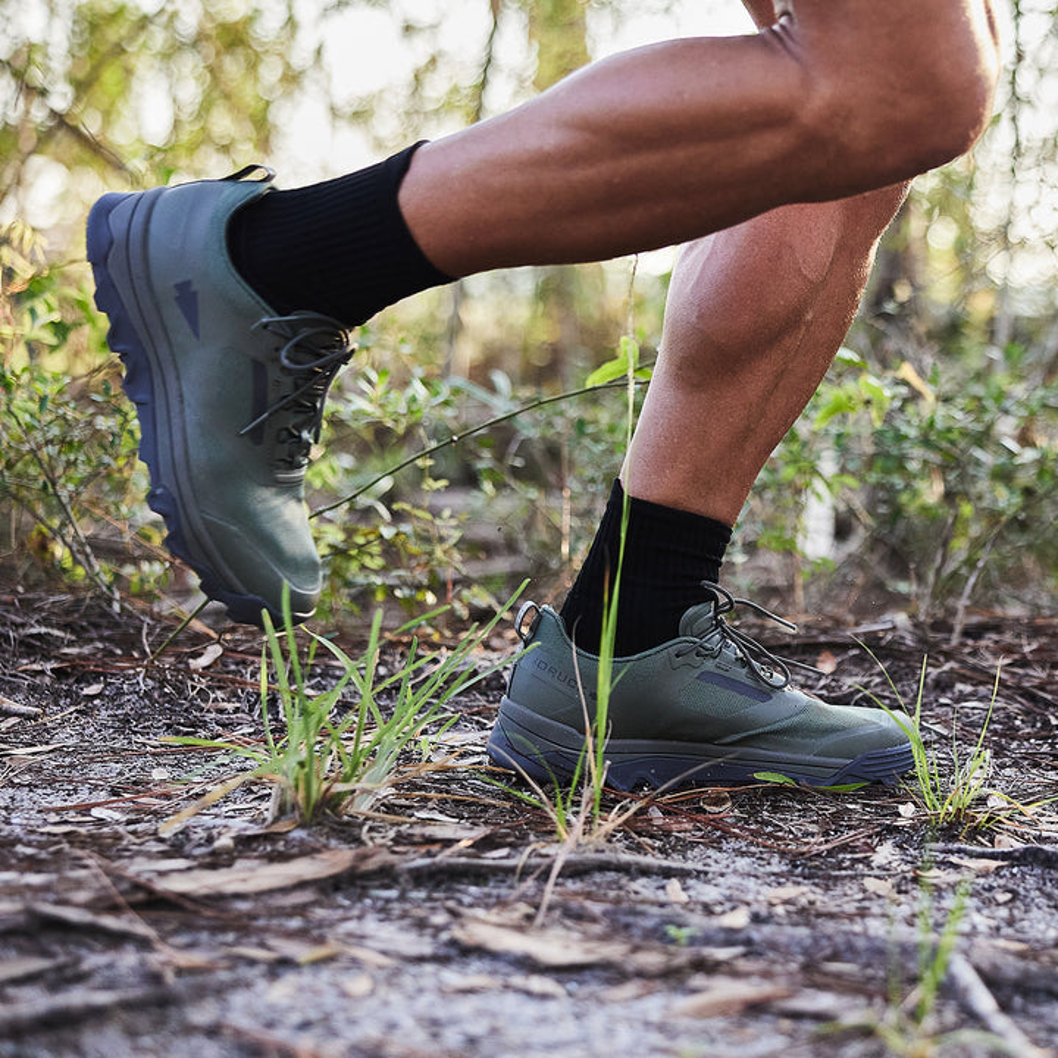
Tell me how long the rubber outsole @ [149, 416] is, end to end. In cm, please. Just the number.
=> 29.3
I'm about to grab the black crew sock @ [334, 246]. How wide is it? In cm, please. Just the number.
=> 9.6
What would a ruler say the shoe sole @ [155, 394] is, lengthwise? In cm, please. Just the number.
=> 29.7
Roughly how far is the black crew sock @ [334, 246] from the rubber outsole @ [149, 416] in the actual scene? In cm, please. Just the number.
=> 17.9
